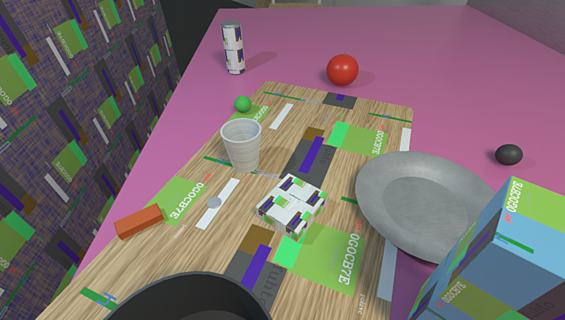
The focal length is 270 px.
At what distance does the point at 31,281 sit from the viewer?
1.969ft

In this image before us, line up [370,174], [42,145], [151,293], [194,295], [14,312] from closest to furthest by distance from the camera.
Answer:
[151,293]
[194,295]
[370,174]
[14,312]
[42,145]

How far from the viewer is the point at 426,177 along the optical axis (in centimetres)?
48.1

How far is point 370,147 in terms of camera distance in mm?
550

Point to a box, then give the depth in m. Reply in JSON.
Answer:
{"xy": [292, 207], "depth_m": 0.410}

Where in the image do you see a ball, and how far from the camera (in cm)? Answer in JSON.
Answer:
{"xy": [508, 155], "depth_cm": 48.5}

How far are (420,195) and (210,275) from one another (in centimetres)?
35.5

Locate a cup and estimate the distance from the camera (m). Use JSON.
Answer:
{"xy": [244, 150], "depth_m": 0.452}

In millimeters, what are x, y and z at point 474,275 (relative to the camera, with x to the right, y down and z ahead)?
(136, 82, 193)

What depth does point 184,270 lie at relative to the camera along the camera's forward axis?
36.7cm

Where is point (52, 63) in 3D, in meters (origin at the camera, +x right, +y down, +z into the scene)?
(-0.560, -0.237, 0.668)

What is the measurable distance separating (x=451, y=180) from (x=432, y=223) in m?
0.104

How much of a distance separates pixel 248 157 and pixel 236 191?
0.063 meters

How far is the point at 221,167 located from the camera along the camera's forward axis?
0.512 meters

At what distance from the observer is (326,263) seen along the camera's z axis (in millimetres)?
373

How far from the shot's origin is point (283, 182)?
17.57 inches

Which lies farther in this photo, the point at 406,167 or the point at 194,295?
the point at 406,167

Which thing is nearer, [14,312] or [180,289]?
[180,289]

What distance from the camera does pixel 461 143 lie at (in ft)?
1.828

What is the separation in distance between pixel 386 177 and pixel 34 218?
2.472 ft
